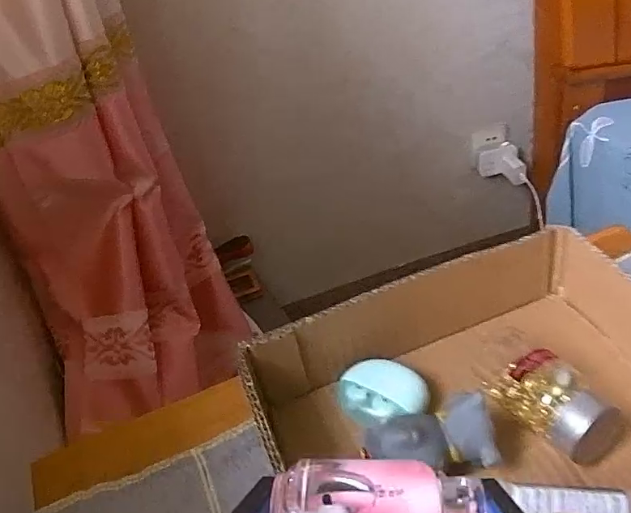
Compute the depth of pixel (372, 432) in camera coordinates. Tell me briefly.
Pixel (372, 432) appears at a camera distance of 0.301 meters.
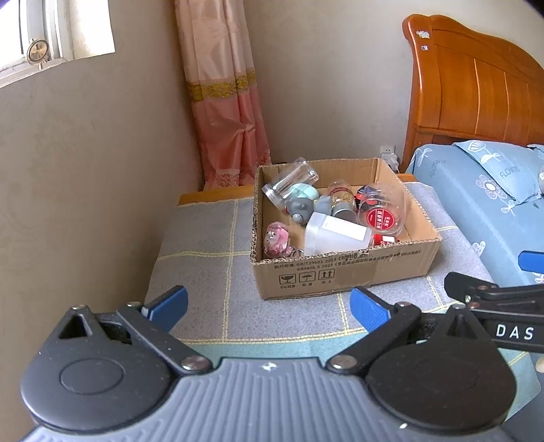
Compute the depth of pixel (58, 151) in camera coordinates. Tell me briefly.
Pixel (58, 151) appears at a camera distance of 0.239 meters.
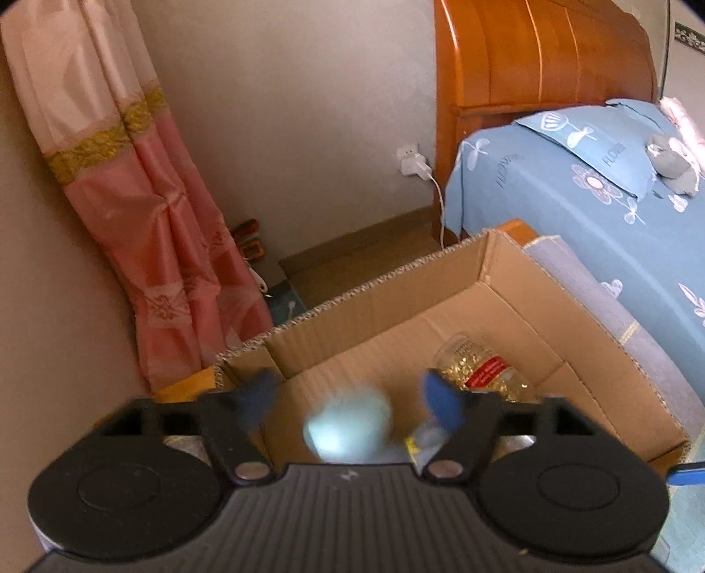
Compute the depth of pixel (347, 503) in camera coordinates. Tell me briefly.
Pixel (347, 503) appears at a camera distance of 0.051 meters.
